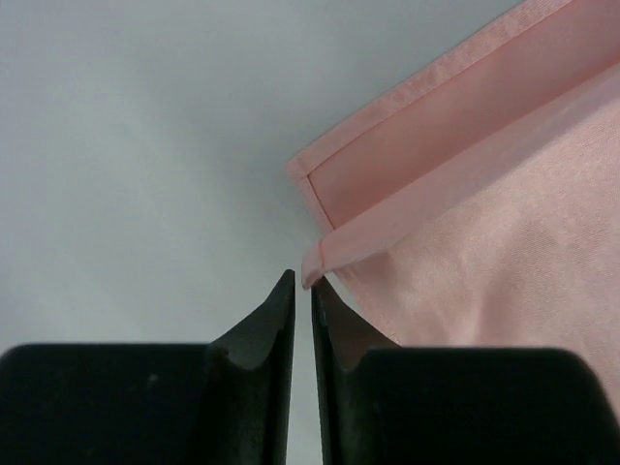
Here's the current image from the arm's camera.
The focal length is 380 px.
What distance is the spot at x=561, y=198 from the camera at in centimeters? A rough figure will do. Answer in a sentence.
From where the picture was taken, the spot at x=561, y=198 is about 13 centimetres away.

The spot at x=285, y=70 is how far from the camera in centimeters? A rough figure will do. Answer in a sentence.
The spot at x=285, y=70 has a depth from the camera of 16 centimetres.

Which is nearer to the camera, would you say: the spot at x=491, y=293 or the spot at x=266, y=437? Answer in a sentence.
For the spot at x=491, y=293 versus the spot at x=266, y=437, closer to the camera is the spot at x=266, y=437.

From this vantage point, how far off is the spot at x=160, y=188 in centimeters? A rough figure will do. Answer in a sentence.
The spot at x=160, y=188 sits 20 centimetres from the camera.

